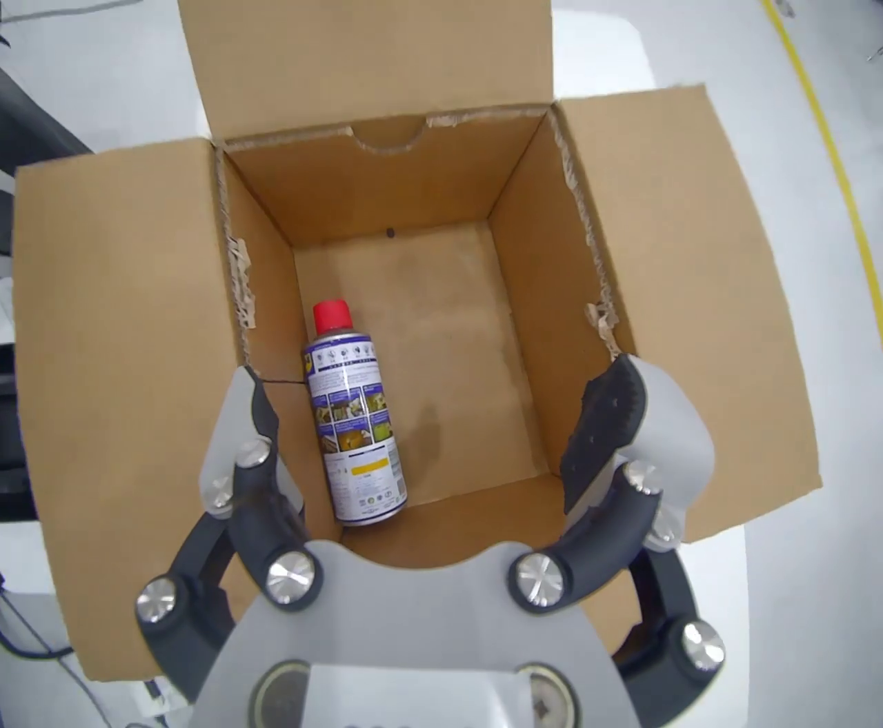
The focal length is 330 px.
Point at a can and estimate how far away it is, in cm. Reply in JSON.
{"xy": [352, 419], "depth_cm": 27.3}
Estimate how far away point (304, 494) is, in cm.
22.9
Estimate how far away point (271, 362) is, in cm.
21.9
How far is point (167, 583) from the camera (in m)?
0.066
